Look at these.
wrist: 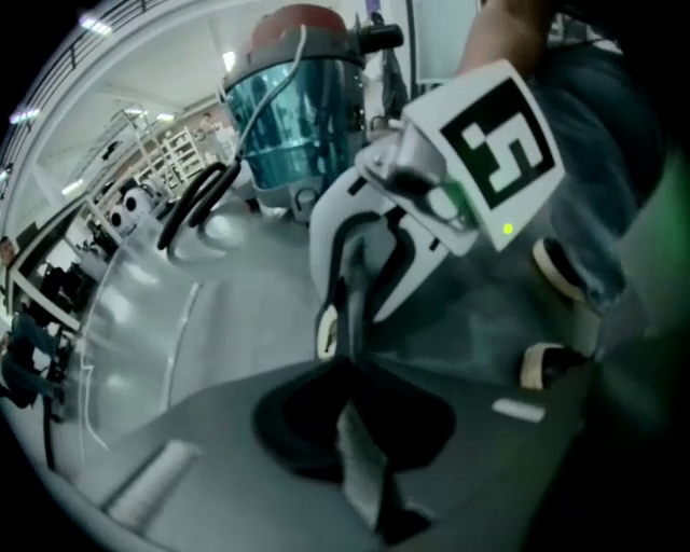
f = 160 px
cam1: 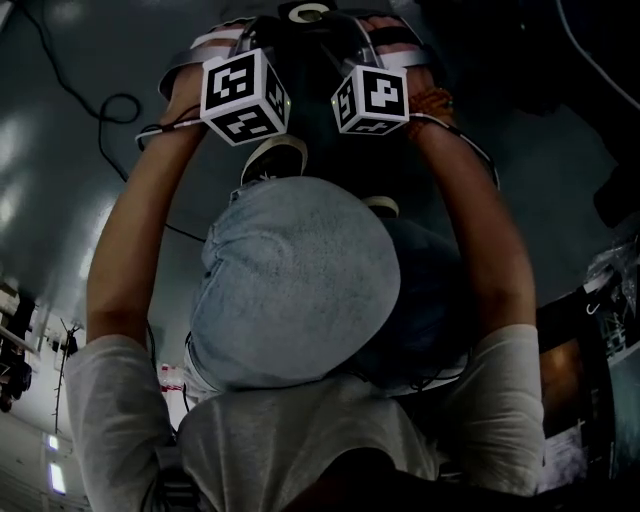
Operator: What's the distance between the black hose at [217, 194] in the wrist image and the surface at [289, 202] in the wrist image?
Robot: 28.6 centimeters
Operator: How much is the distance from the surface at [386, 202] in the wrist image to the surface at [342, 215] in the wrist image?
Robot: 3.5 centimeters
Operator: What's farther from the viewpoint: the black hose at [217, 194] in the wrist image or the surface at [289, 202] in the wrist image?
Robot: the black hose at [217, 194] in the wrist image
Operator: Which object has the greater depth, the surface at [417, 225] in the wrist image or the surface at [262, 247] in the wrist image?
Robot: the surface at [262, 247] in the wrist image
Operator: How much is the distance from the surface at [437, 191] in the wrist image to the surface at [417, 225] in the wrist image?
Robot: 2.9 centimeters
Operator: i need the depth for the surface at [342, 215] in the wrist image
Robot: 11.8 centimeters
